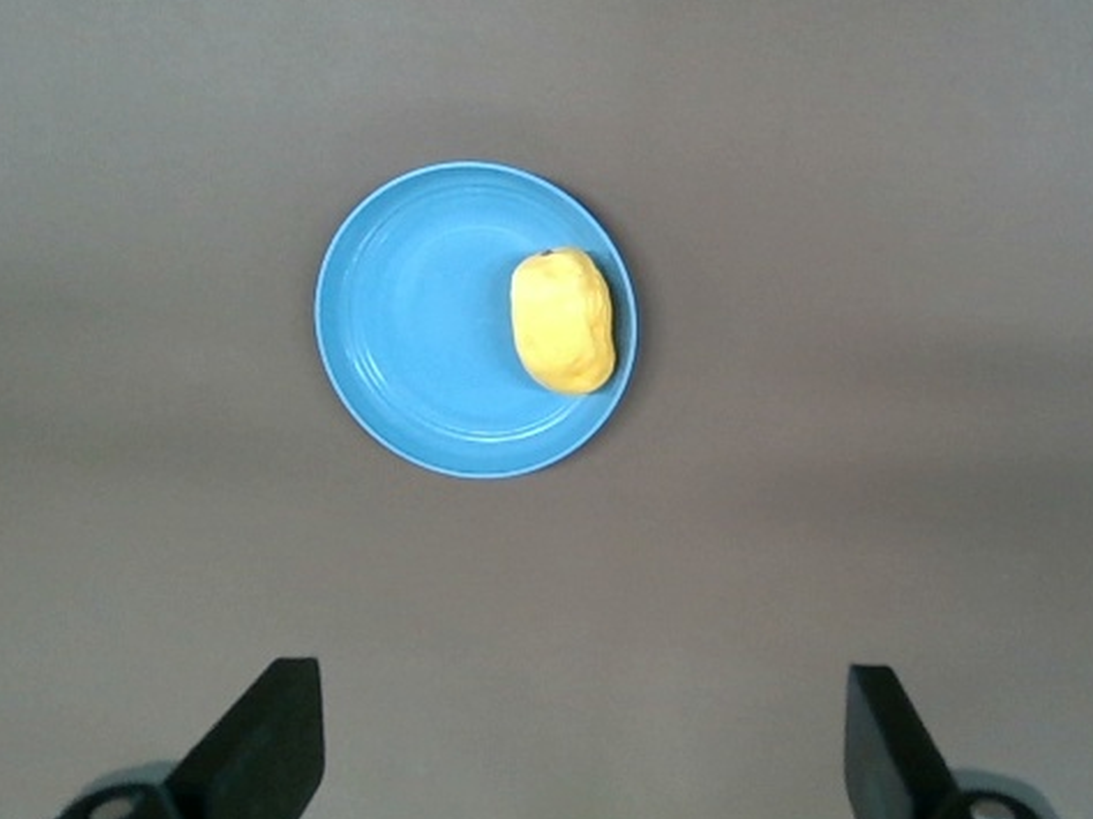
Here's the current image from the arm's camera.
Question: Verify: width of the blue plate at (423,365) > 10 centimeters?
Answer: yes

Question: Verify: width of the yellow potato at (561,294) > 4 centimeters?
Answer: yes

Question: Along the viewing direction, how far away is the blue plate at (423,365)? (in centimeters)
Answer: 57.1 centimeters

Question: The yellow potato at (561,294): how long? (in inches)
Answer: 3.4 inches

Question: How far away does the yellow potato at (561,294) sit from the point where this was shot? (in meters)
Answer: 0.515 meters

